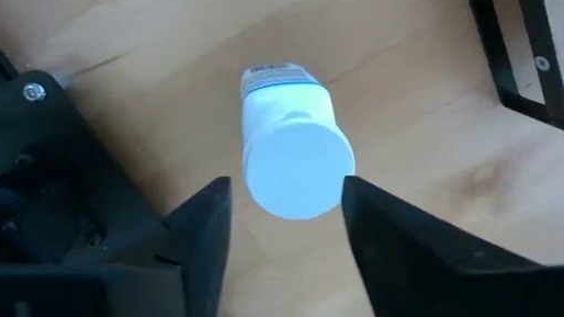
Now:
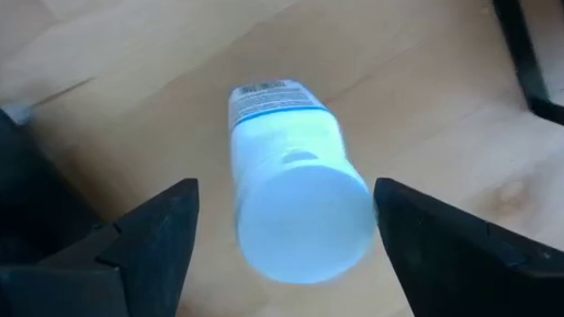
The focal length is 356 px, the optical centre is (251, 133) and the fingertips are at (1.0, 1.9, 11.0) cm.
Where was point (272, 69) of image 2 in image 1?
[277, 55]
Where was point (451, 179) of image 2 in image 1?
[431, 160]
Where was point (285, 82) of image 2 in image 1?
[289, 65]
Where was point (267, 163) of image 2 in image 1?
[268, 124]
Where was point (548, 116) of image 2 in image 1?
[516, 108]
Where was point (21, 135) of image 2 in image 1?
[65, 98]
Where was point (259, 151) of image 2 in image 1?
[265, 114]
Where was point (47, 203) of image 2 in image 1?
[83, 157]
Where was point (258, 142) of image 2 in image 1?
[265, 106]
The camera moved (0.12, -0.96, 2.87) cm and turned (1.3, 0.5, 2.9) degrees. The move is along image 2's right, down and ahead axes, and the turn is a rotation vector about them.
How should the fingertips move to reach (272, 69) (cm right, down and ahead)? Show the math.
Same point in image 1: (277, 55)
Lens distortion: small
Corrected for the turn = (277, 55) rotated by (-1.3, -0.5, -2.9) degrees = (270, 62)
Disparity in y = 62 − 69 = -7 px, too small to triangulate
Depth by eye ≈ 17.0 cm
Right of the camera = (x − centre x) × depth ÷ focal length = (272 − 251) × 17.0 ÷ 356 = 1.0 cm
Down from the camera = (y − centre y) × depth ÷ focal length = (69 − 133) × 17.0 ÷ 356 = -3.1 cm
Offset = (right, down, depth) − fingertips = (1.0, -3.1, 17.0) − (1.0, 1.9, 11.0) = (0.0, -5.0, 6.0) cm
Between the fingers? no
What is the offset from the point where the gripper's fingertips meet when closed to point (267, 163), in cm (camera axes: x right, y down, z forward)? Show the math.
Same point in image 1: (268, 124)
Lens distortion: small
Corrected for the turn = (268, 124) rotated by (-1.3, -0.5, -2.9) degrees = (265, 131)
Disparity in y = 131 − 163 = -32 px
Pixels from centre = 131 − 133 = -2 px
Depth = (focal length × move down − pixels from centre × move ahead) ÷ disparity = (356 × (-0.96) − (-2) × 2.87) ÷ (-32) = (-341.76 − (-5.74)) ÷ (-32) = -336.02 ÷ (-32) = 10.5 cm
Right of the camera = (x − centre x) × depth ÷ focal length = (267 − 251) × 10.5 ÷ 356 = 0.5 cm
Down from the camera = (y − centre y) × depth ÷ focal length = (163 − 133) × 10.5 ÷ 356 = 0.9 cm
Offset = (right, down, depth) − fingertips = (0.5, 0.9, 10.5) − (1.0, 1.9, 11.0) = (-0.5, -1.0, -0.5) cm
Between the fingers? maybe
